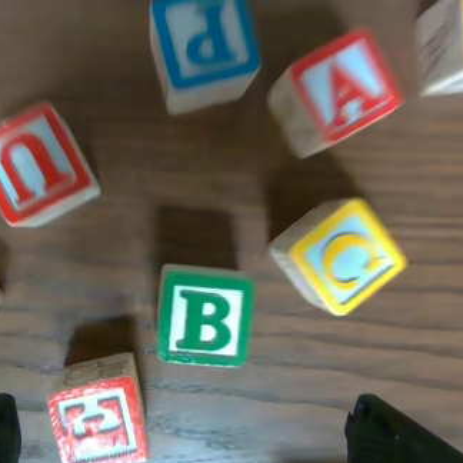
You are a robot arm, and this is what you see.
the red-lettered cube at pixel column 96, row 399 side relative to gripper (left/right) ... Left.
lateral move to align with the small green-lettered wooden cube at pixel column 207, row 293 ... Right 10 mm.
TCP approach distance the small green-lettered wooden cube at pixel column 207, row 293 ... 61 mm.
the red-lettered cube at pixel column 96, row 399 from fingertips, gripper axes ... Left 27 mm, then down 37 mm, then forward 46 mm.
